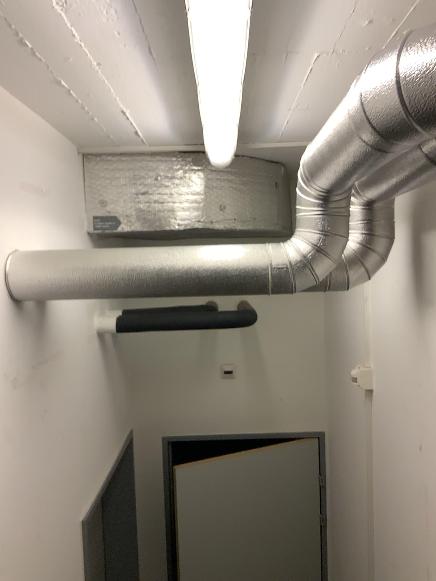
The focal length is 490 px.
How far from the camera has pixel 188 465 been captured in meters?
2.66

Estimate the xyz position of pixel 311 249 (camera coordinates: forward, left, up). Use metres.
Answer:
(1.32, -0.25, 0.09)

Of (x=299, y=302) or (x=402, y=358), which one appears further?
(x=299, y=302)

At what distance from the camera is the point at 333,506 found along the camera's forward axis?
9.26 feet

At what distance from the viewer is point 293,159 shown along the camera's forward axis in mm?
2322

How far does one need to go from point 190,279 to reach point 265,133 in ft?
2.63

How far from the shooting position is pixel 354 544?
2459 mm

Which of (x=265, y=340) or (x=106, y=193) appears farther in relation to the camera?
(x=265, y=340)

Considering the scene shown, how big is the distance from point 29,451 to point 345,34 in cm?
137

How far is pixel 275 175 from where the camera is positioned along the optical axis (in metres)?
2.37

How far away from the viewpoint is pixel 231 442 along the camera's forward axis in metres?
2.84

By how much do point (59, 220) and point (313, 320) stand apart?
1.73 meters

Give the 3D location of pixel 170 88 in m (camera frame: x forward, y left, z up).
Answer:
(1.36, 0.13, 0.55)

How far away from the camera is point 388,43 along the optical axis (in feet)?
3.48

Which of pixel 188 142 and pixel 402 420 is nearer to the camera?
pixel 402 420

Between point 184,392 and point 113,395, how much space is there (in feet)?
1.77

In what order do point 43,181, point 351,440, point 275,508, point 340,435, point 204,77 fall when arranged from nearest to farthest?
point 204,77 < point 43,181 < point 351,440 < point 340,435 < point 275,508

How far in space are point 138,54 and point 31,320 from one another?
804 millimetres

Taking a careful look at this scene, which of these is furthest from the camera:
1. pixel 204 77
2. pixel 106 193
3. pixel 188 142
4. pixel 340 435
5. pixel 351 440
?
pixel 340 435

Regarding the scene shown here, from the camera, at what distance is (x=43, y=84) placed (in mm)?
1316

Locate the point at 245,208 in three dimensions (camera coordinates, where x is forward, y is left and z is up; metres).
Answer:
(2.26, -0.13, 0.35)

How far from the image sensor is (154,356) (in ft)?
9.70

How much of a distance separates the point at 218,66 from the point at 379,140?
0.40 metres
